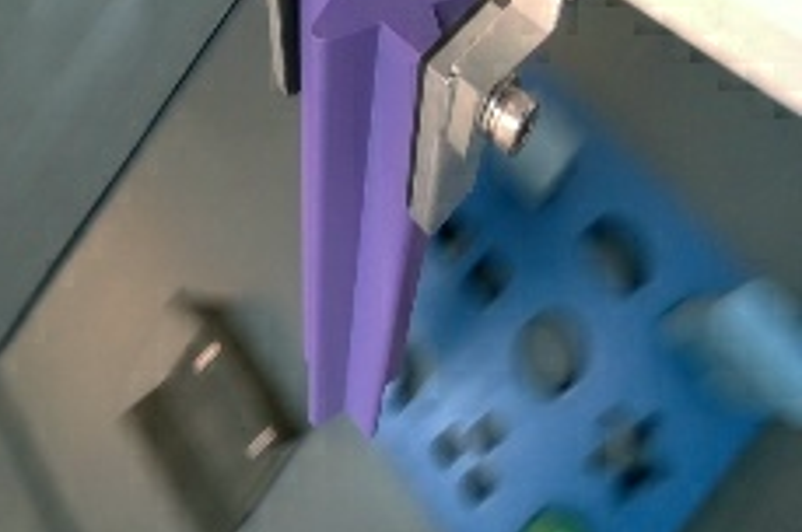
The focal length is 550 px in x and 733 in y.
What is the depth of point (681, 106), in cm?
40.8
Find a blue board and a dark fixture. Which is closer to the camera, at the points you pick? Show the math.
Blue board: pixel (604, 362), depth ≈ 35.8 cm
Dark fixture: pixel (215, 414), depth ≈ 47.7 cm
Comparison: 35.8 < 47.7
Answer: blue board
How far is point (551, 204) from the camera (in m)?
0.38
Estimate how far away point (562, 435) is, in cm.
36.0
